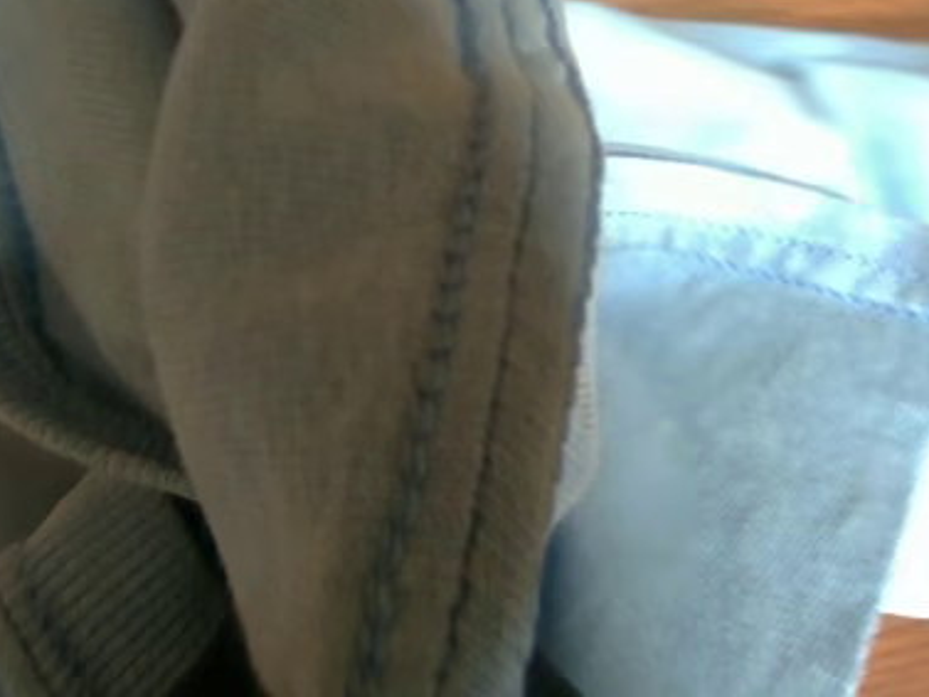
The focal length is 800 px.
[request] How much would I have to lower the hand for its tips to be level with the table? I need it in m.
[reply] 0.136 m
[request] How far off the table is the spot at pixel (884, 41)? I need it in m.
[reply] 0.000 m
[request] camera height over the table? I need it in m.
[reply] 0.216 m
